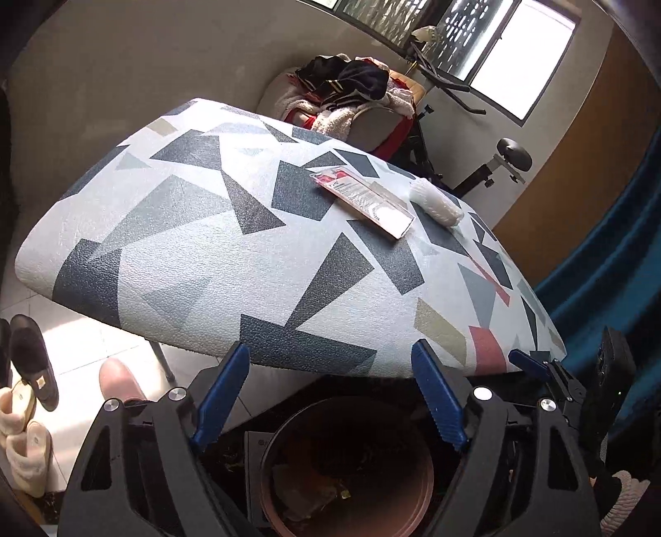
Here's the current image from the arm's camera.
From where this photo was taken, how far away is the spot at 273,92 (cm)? About 96 cm.
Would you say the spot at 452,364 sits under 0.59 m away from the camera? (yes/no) Yes.
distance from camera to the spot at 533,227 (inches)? About 27 in.
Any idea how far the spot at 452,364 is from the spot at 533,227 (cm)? About 79 cm.
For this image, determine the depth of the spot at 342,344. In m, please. About 0.21 m.
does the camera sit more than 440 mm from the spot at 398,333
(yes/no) No.
